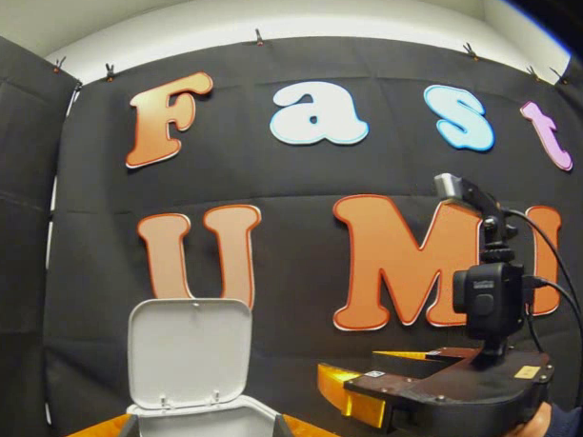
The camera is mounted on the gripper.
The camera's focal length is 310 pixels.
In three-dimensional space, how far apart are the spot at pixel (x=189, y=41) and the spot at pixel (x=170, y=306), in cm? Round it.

From the spot at pixel (x=189, y=41) to the spot at pixel (x=170, y=306) it is 120 cm.

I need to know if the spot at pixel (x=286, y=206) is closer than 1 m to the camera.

yep

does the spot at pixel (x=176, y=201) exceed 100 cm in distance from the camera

nope

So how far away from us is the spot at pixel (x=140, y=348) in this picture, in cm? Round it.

In this image, the depth of the spot at pixel (x=140, y=348) is roughly 38 cm.

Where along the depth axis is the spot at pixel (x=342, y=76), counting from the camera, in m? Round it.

The range from the camera to the spot at pixel (x=342, y=76) is 0.85 m.

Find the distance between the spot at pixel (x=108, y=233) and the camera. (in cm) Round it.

The spot at pixel (x=108, y=233) is at a depth of 75 cm.

